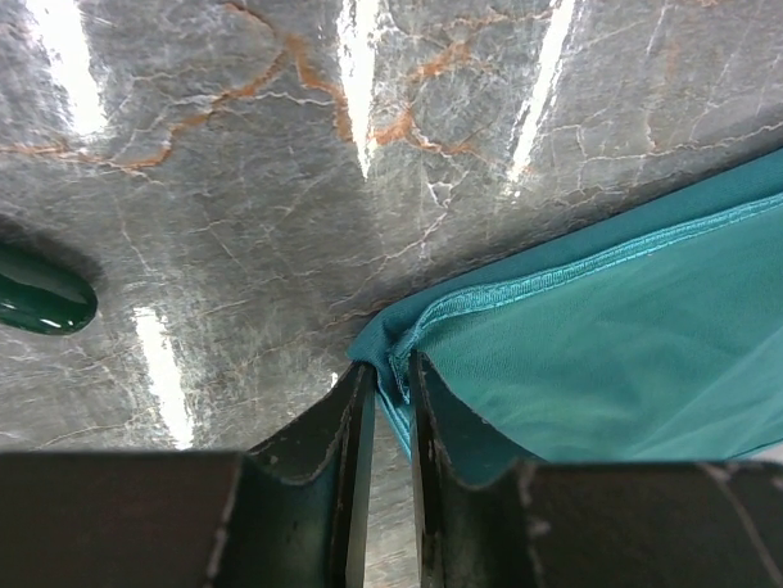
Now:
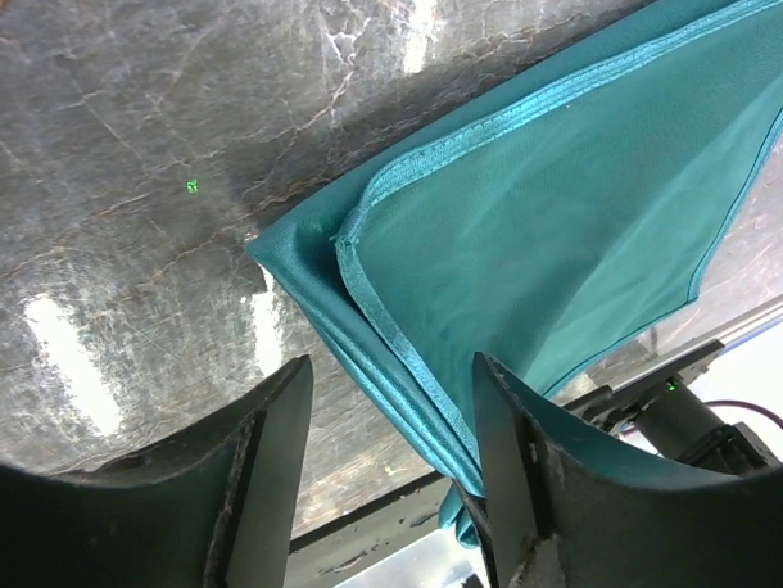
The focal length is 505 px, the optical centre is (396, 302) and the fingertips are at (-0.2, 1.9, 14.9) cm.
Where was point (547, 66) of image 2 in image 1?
[637, 215]
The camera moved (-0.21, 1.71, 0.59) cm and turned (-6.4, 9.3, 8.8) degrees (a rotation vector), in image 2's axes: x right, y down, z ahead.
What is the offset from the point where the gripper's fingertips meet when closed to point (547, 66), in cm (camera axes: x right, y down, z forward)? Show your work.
Same point in image 1: (637, 215)
Lens distortion: small
Without the rotation = (637, 215) rotated by (6.4, -9.3, -8.8) degrees = (529, 134)
Shift in y = 134 - 66 = 68 px
Pixels from centre = 134 - 302 = -168 px
Depth = (focal length * move down - pixels from centre * move ahead) / shift = (505 * 1.71 - (-168) * 0.59) / 68 = (863.55 - (-99.12)) / 68 = 962.67 / 68 = 14.2 cm
Right of the camera = (x - centre x) * depth / focal length = (547 - 396) * 14.2 / 505 = 4.2 cm
Down from the camera = (y - centre y) * depth / focal length = (66 - 302) * 14.2 / 505 = -6.6 cm
From the fingertips = (right, down, depth) - fingertips = (4.2, -6.6, 14.2) - (-0.2, 1.9, 14.9) = (4.4, -8.5, -0.7) cm
Between the fingers? no
